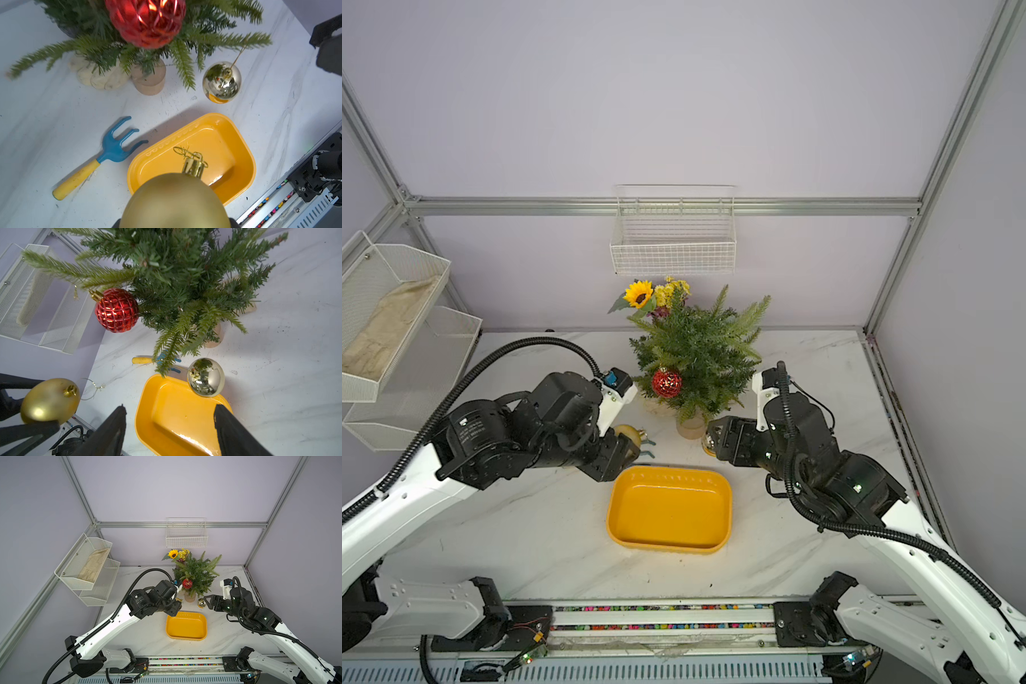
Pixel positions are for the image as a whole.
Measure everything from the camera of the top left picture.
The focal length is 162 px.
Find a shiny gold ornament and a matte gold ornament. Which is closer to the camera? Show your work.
Shiny gold ornament: at (222, 81), depth ≈ 23.8 cm
Matte gold ornament: at (175, 205), depth ≈ 6.8 cm
Depths: 6.8 < 23.8
Closer to the camera: matte gold ornament
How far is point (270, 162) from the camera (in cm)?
40.7
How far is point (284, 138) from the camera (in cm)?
42.4
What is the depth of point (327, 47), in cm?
10.6
